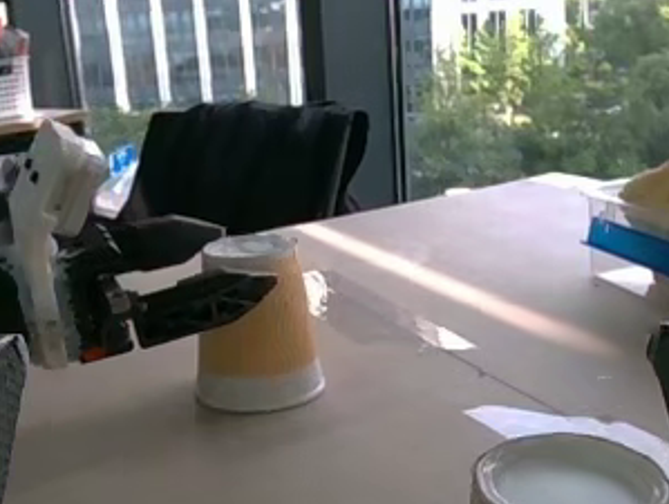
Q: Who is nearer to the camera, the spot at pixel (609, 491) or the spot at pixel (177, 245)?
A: the spot at pixel (609, 491)
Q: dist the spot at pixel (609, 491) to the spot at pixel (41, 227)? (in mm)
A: 268 millimetres
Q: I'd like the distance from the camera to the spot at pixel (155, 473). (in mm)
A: 422 millimetres
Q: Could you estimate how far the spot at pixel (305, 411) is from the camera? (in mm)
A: 483 millimetres
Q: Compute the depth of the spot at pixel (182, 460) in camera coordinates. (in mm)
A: 434 millimetres
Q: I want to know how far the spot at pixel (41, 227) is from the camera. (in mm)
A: 395 millimetres
